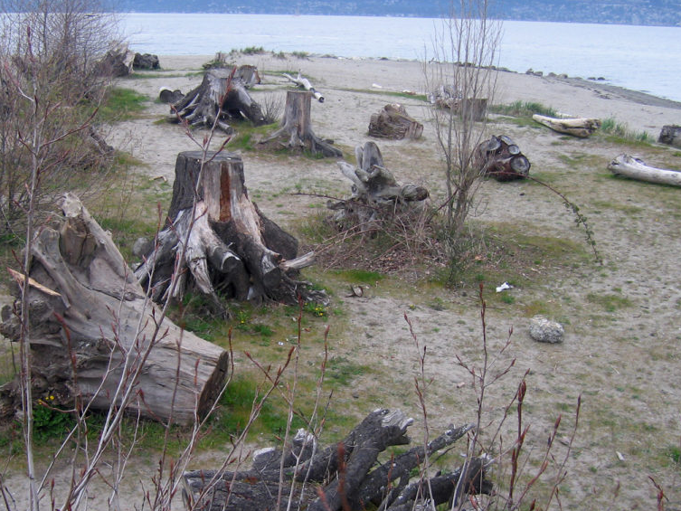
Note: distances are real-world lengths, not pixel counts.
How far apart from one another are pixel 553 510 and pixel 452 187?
684cm

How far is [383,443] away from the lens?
327cm

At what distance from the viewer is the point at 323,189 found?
36.5ft

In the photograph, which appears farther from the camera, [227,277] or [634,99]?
[634,99]

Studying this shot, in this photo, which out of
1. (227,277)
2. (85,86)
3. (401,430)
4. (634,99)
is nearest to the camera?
(401,430)

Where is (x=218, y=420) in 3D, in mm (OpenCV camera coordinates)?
(-881, 1187, 4768)

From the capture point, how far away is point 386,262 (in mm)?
8066

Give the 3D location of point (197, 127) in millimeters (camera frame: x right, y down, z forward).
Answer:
(-3169, -2801, 15057)

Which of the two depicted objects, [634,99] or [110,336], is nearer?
[110,336]

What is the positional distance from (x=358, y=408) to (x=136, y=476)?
170 centimetres

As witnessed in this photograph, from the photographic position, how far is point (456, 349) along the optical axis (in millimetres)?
6101

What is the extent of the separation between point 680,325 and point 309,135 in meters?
8.18

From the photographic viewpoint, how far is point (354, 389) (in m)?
5.31

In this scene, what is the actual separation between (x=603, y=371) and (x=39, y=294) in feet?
15.0

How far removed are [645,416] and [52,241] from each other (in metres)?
4.64

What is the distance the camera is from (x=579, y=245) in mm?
8997

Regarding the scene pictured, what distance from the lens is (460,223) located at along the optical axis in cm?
820

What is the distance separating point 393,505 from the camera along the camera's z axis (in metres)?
3.10

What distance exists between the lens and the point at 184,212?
275 inches

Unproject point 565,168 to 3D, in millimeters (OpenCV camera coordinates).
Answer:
(4285, -1634, 13299)

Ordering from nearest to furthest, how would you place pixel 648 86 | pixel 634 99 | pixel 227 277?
pixel 227 277 → pixel 634 99 → pixel 648 86

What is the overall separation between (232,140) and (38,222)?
23.2ft
